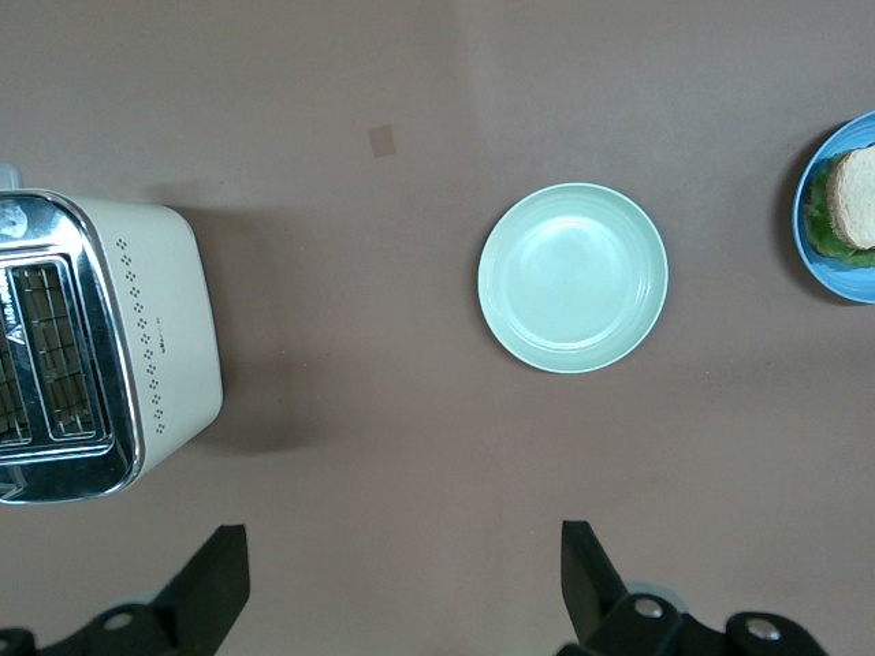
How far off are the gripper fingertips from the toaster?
35.5 centimetres in a straight line.
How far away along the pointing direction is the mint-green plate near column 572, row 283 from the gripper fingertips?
41.4 centimetres in the pointing direction.
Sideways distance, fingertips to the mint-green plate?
15.0 centimetres right, more or less.
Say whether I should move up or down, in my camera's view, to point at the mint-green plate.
In the picture, up.
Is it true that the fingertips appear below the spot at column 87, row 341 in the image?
Yes.
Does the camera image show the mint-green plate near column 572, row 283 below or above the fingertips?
In the camera image, the mint-green plate near column 572, row 283 is above the fingertips.
